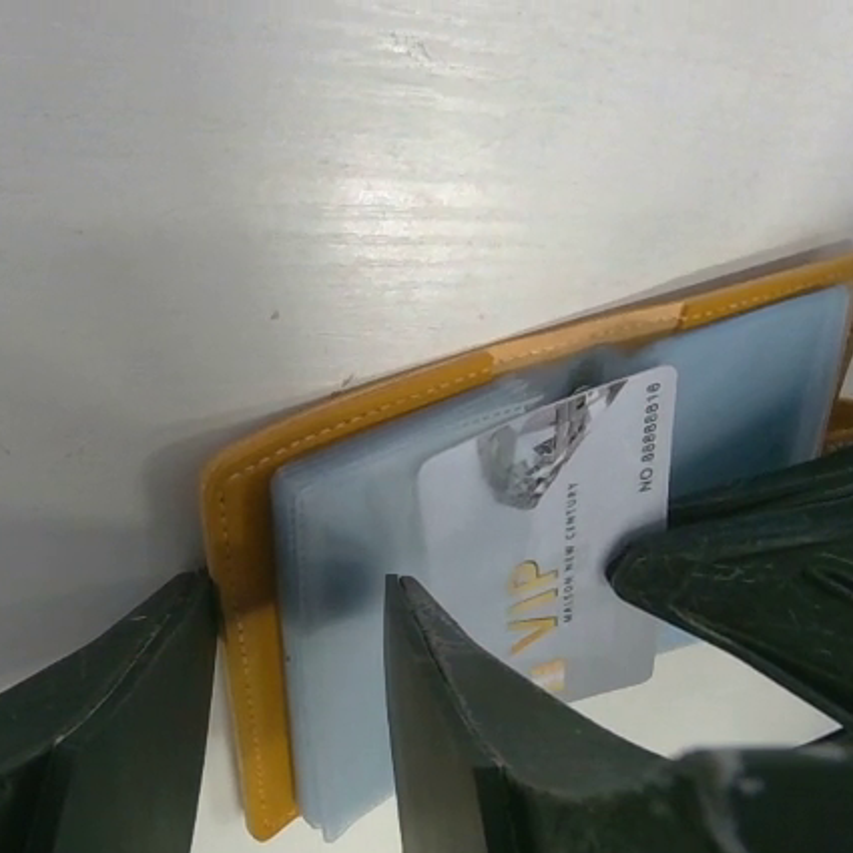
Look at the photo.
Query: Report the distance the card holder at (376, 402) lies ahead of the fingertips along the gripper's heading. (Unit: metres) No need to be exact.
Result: 0.02
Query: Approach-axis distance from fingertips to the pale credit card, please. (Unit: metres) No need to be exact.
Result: 0.02
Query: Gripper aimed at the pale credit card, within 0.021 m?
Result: no
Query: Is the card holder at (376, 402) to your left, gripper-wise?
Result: no
